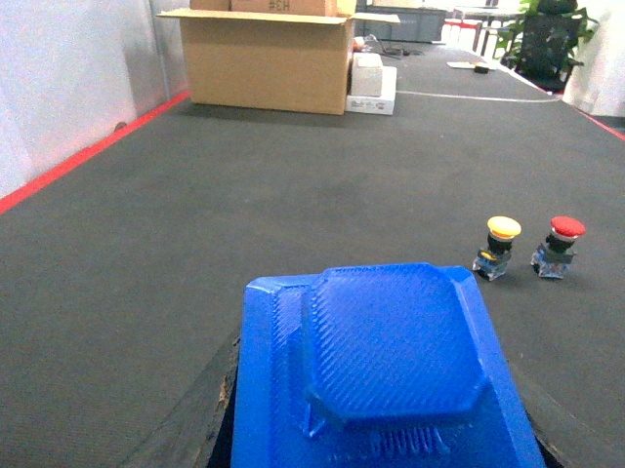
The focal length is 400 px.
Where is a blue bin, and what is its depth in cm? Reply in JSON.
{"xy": [372, 366], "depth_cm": 6.4}
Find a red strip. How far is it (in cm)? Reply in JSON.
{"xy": [90, 151], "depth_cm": 85.9}
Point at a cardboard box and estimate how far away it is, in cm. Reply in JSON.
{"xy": [365, 104], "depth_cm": 114.8}
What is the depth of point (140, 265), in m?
0.521
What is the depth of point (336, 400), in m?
0.060
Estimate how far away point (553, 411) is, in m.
0.069
